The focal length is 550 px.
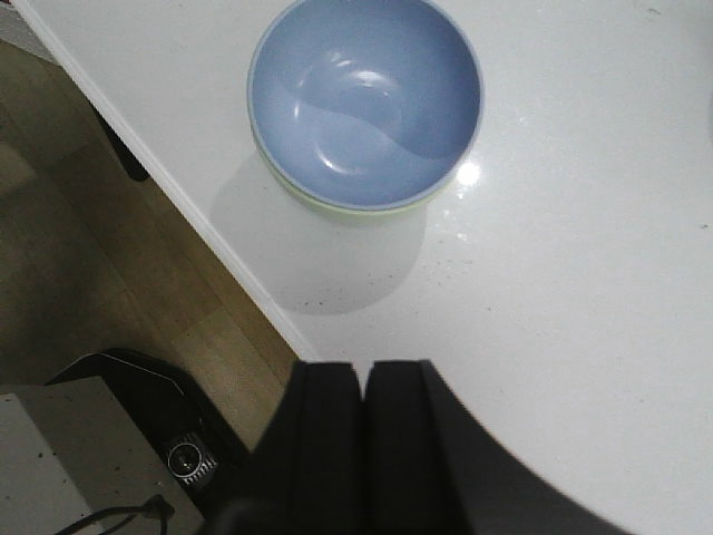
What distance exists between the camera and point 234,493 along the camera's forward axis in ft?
0.249

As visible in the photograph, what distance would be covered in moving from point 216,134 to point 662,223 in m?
0.314

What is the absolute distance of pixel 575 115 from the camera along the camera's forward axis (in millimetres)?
409

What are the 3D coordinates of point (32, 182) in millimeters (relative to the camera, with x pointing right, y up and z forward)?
(-705, 159, 1220)

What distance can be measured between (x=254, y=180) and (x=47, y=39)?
189 millimetres

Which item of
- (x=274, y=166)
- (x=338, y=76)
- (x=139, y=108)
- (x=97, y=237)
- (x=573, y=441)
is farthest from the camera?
(x=97, y=237)

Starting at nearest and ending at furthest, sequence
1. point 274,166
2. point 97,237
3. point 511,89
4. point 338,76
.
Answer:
point 274,166
point 338,76
point 511,89
point 97,237

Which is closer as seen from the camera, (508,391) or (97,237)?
(508,391)

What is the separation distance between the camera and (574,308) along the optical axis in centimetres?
35.5

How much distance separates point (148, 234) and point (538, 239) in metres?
1.000

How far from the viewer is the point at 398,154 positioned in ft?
1.186

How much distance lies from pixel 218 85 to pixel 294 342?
0.640 feet

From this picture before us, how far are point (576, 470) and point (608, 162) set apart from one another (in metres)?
0.213

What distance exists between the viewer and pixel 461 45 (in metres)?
0.319

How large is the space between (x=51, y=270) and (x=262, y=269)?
0.983 metres

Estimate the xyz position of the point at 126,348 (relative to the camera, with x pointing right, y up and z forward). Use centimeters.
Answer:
(-45.0, -18.6, 109.9)

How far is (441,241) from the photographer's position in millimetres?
364

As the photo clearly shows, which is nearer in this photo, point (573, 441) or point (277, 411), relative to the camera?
point (277, 411)

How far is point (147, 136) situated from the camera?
378 mm

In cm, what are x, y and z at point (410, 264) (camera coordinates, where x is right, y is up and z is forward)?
(3.8, -0.7, 35.7)

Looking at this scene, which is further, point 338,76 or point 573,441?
point 338,76

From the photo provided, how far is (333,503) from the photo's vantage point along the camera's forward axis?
74 millimetres

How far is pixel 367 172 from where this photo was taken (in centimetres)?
36.0
